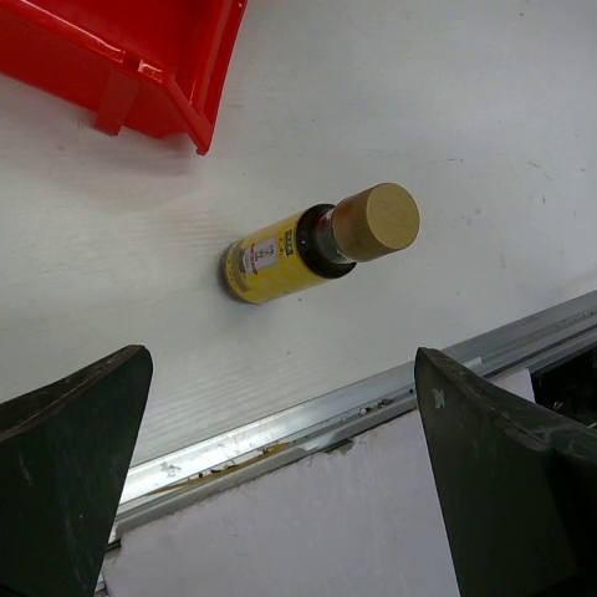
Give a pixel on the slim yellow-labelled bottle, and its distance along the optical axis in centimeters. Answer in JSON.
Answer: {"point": [295, 249], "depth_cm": 23.2}
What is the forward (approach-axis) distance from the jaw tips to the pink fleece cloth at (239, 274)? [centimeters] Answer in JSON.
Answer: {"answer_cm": null}
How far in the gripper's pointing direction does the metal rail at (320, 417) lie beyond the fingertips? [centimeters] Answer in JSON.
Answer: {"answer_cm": 7.5}
